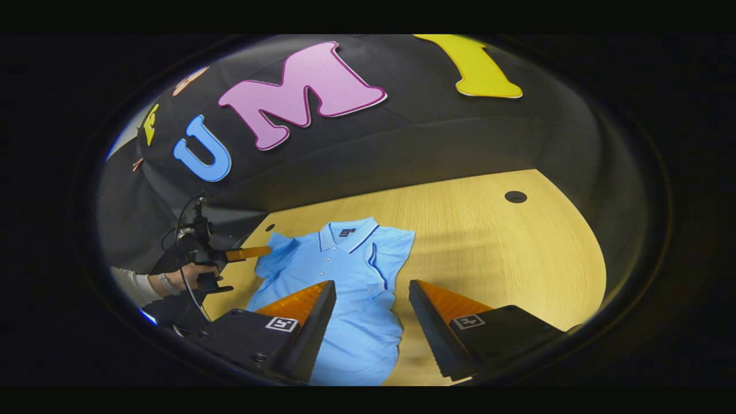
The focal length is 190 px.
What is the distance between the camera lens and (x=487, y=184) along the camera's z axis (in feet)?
1.45

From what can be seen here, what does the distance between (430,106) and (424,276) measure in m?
0.41

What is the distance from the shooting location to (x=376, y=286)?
32.5 cm

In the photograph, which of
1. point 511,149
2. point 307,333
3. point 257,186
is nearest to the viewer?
point 307,333

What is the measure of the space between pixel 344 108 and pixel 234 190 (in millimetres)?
570

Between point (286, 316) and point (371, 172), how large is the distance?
51.0 cm

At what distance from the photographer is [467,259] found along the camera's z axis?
30.1 cm

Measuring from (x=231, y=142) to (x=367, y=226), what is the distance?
50.7 centimetres

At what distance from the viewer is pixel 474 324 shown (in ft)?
0.20

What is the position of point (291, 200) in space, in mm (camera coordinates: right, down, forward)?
(-309, -49, 685)

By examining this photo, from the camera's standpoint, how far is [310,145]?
457 millimetres

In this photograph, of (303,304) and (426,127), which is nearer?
(303,304)

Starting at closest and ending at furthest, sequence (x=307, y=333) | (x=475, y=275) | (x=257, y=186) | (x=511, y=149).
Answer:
(x=307, y=333)
(x=475, y=275)
(x=511, y=149)
(x=257, y=186)

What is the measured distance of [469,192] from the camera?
44.3cm

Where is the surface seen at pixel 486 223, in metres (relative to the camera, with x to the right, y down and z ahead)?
(0.256, 0.030, 0.341)

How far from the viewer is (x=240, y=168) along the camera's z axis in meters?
0.50

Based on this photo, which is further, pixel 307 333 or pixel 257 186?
pixel 257 186

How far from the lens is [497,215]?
1.119 feet

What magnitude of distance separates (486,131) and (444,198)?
0.791 feet

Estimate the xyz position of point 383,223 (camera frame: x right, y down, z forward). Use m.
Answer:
(0.040, 0.035, 0.483)

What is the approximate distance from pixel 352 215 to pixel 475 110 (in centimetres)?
48.8

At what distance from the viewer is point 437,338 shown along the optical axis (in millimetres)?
69
